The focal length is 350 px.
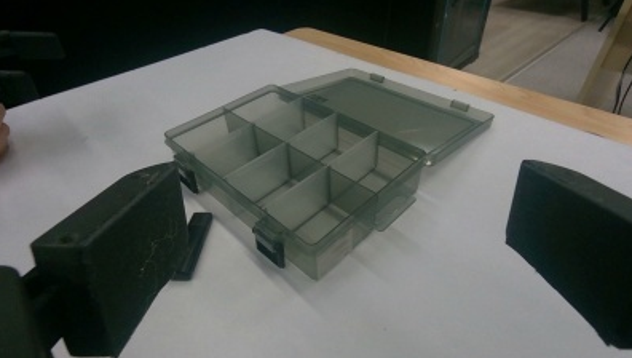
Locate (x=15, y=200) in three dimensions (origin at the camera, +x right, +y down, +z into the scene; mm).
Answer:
(-276, 20, 321)

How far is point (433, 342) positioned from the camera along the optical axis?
0.200 metres

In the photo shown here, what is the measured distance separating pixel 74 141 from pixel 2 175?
71mm

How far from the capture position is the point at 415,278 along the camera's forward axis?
23.4cm

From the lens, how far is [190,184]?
1.002 feet

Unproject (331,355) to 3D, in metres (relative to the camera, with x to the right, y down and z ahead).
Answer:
(0.009, 0.102, 0.199)

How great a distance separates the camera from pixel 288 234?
21.9cm

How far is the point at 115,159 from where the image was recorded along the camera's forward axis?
0.362 metres

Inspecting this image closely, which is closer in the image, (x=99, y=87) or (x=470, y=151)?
(x=470, y=151)

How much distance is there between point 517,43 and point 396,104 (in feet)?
7.904

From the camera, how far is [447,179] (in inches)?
12.13

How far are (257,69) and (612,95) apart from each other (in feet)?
4.835

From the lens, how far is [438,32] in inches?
59.72

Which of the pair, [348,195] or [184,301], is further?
[348,195]

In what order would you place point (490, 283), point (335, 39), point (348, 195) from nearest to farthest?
point (490, 283) < point (348, 195) < point (335, 39)

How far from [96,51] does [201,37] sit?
219mm

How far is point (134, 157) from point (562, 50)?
2.638 meters

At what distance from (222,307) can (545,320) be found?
0.658ft

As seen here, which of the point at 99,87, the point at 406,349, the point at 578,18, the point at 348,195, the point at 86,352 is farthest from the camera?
the point at 578,18

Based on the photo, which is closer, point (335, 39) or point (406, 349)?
point (406, 349)

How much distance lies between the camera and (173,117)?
16.69 inches

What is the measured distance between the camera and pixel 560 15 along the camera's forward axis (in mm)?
2707

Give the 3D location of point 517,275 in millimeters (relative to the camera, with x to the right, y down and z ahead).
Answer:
(136, 65, 230)
